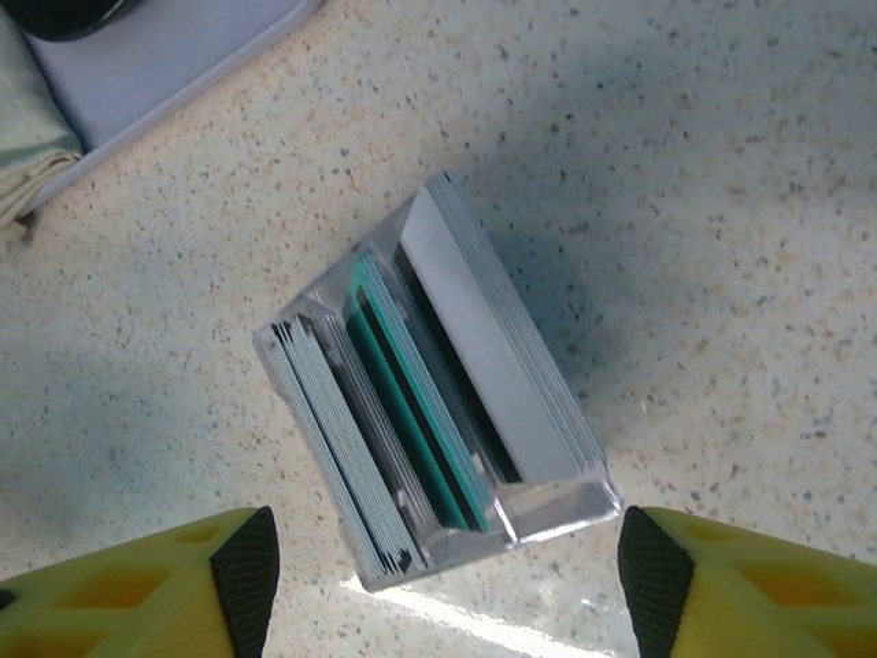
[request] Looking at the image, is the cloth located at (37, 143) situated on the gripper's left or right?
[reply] Left for the cloth located at (37, 143).
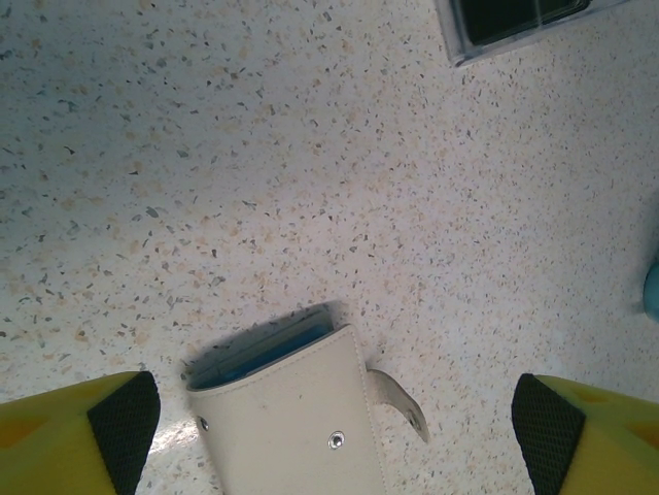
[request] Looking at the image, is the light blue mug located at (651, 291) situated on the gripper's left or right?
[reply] Right for the light blue mug located at (651, 291).
